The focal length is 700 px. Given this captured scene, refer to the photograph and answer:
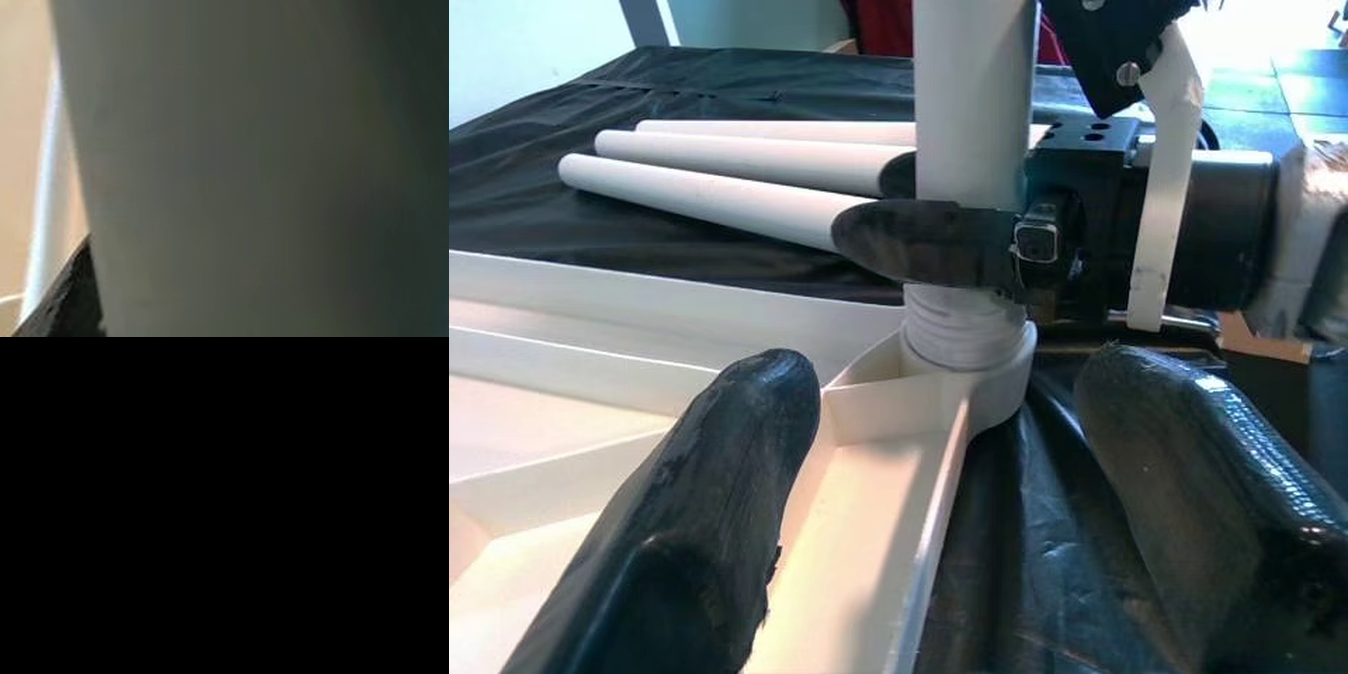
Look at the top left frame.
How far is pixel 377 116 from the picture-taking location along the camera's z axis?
4.8 cm

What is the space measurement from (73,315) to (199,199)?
0.065 ft

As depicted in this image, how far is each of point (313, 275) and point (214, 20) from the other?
0.021 meters

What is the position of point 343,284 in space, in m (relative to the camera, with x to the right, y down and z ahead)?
(0.009, 0.009, 0.054)

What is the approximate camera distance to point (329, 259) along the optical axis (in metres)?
0.053

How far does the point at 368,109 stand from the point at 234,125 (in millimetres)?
10

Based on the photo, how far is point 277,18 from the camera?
4.8cm

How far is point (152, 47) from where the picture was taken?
53 millimetres

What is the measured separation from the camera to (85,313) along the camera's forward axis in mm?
67

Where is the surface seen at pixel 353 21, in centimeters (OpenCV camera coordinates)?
(0.9, -1.0, 4.6)

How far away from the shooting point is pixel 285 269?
0.055 metres

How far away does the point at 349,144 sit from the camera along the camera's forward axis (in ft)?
0.162

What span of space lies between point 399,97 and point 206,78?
0.014 metres

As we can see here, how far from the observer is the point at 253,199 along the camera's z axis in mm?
54

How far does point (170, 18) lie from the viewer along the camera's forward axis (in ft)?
0.170

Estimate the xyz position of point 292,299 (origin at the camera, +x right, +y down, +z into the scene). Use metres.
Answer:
(0.005, 0.010, 0.056)
